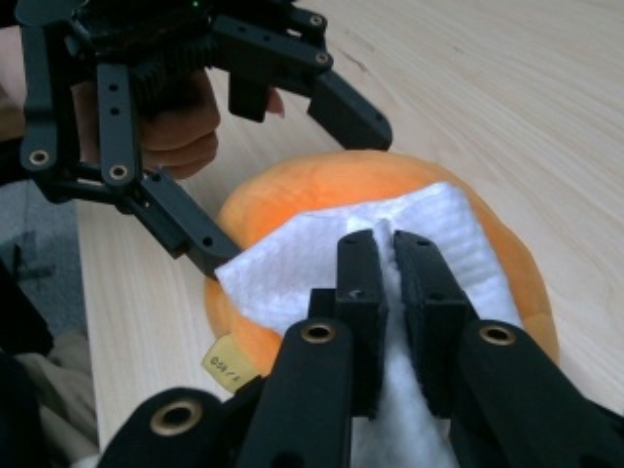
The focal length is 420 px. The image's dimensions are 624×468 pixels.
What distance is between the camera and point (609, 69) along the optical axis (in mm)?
308

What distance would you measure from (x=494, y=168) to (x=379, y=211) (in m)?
0.175

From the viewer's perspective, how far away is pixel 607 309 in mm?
192

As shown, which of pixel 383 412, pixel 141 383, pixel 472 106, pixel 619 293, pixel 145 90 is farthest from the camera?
pixel 472 106

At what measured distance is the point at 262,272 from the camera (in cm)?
11.5

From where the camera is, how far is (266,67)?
0.174 meters

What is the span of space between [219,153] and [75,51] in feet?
0.583

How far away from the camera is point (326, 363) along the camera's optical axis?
6.2cm

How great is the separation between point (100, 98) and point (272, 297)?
98mm

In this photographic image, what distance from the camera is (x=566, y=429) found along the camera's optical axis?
4.8cm

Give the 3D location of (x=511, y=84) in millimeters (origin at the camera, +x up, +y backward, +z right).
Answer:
(116, -319, 156)

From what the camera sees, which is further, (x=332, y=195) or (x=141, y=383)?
(x=141, y=383)

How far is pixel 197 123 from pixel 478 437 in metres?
0.178

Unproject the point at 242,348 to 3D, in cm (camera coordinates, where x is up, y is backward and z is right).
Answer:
(-3.3, -12.5, -2.0)

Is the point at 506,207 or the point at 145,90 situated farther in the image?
the point at 506,207

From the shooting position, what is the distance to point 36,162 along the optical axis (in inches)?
5.56

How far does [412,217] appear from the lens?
0.124 m
